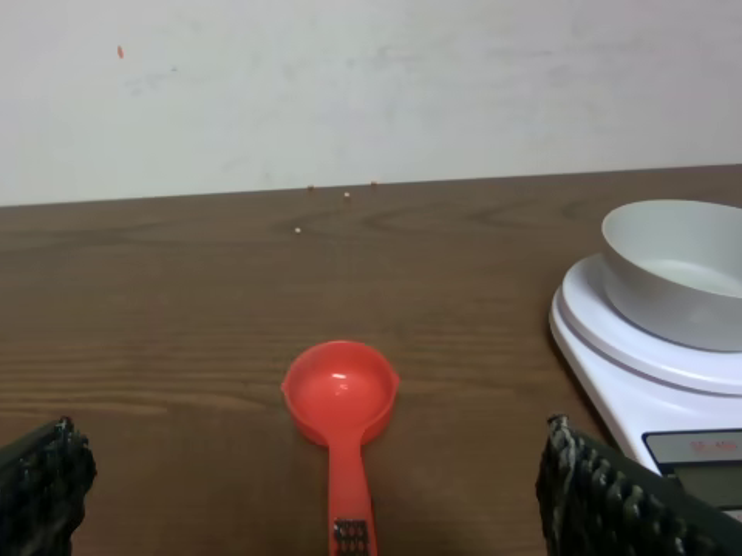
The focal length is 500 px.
Q1. The scale at (705, 410) closer than 40 centimeters to the fingertips? True or false?
A1. true

Q2. to reach the scoop at (340, 380) do the jaws go right? True or false?
A2. true

Q3. how much further forward from the jaw tips to the scoop at (340, 380)
A3. The gripper's remaining advance to be level with the scoop at (340, 380) is 17.8 centimeters.

